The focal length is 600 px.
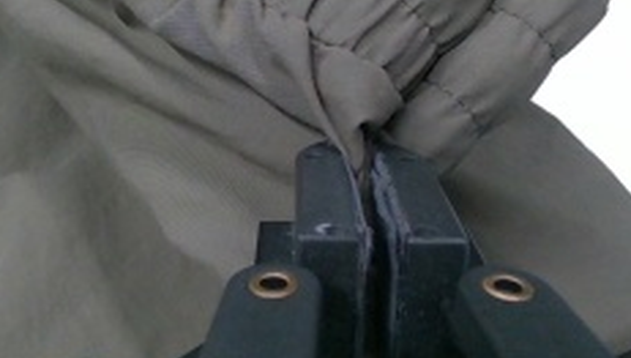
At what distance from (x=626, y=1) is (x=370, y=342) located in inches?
9.75

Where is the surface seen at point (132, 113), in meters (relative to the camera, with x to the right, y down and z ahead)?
(-0.047, -0.017, 0.149)

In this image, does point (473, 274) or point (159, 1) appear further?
point (159, 1)

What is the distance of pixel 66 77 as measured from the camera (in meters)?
0.162

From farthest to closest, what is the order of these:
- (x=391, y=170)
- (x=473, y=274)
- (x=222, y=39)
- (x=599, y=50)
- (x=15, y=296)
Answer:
(x=599, y=50) > (x=15, y=296) > (x=222, y=39) > (x=391, y=170) > (x=473, y=274)

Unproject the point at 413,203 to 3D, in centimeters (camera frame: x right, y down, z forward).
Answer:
(1.4, 0.3, 8.3)

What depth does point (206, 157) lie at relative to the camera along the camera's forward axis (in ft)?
0.438

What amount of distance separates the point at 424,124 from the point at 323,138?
2.0 centimetres

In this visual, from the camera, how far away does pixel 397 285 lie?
7.7cm

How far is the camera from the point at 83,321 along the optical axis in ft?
0.613

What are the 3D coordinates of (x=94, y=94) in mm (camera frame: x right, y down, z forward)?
(-60, -23, 158)

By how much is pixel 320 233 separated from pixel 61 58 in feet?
0.382

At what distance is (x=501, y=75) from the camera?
0.360ft

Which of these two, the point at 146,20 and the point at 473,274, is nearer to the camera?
the point at 473,274

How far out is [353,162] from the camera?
0.331 ft

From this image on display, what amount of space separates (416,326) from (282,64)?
0.054 m

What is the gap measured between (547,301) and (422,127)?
0.050m

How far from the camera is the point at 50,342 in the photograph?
0.184 meters

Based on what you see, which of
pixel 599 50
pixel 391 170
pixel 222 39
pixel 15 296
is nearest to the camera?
pixel 391 170

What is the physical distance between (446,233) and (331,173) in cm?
2.4

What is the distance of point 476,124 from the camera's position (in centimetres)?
11.5

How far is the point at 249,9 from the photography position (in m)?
0.112

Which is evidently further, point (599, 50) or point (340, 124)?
point (599, 50)
